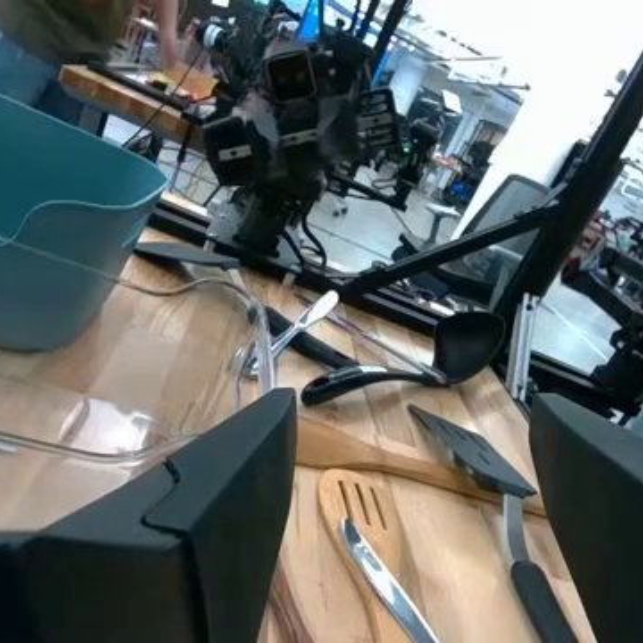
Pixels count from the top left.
1. Robot, how far forward along the tool axis is the silver knife @ (390, 592) from your fingertips?
Something like 151 millimeters.
2. Which ways, and how much each, should the gripper shift so its fingertips land on the light wooden utensil @ (331, 449)?
Should be 35 millimeters to the left, 173 millimeters down and 269 millimeters forward.
